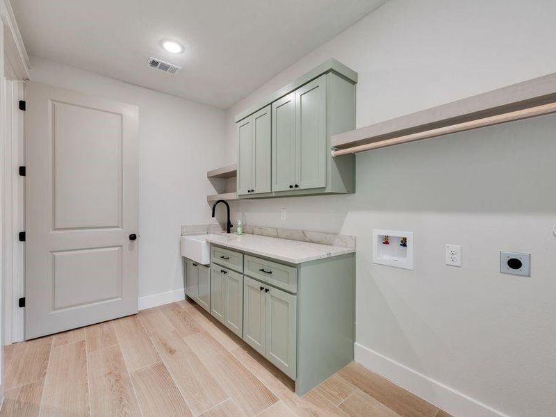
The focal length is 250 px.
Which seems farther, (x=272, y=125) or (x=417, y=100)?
(x=272, y=125)

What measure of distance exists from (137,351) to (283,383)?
131 cm

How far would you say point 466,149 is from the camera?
1419mm

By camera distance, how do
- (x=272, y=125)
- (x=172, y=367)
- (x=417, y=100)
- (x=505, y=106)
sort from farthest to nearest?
(x=272, y=125) → (x=172, y=367) → (x=417, y=100) → (x=505, y=106)

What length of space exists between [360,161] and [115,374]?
2.44m

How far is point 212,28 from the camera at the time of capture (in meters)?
2.14

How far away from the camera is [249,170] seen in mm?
2659

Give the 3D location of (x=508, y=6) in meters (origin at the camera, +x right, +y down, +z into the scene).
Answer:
(1.21, -1.06, 1.29)

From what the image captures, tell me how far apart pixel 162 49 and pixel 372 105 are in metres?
2.02

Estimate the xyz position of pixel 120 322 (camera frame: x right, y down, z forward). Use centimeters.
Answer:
(-167, 122, 275)

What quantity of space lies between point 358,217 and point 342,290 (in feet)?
1.89

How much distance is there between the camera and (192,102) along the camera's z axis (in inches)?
140

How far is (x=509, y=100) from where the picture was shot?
1.07 metres

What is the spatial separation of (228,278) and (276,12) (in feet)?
7.34

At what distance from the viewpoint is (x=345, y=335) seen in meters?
1.94

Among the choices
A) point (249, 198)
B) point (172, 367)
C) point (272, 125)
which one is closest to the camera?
point (172, 367)

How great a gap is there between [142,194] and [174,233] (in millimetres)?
616

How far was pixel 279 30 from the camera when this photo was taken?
2134mm

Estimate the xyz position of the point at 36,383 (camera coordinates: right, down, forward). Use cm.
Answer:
(-168, 122, 182)

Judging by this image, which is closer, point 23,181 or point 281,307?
point 281,307

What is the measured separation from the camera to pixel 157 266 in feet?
10.6

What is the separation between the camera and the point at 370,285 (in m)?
1.90

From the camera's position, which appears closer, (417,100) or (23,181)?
(417,100)
